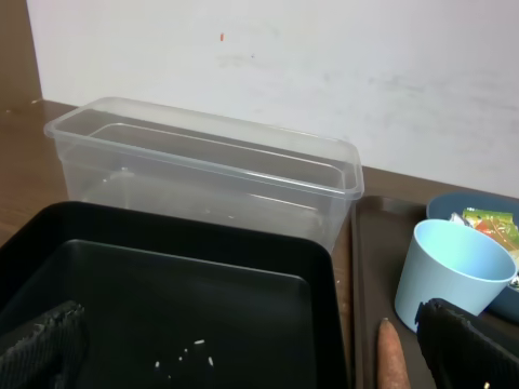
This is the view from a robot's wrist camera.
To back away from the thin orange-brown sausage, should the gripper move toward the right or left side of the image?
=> left
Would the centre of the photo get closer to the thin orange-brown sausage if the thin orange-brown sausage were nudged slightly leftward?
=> yes
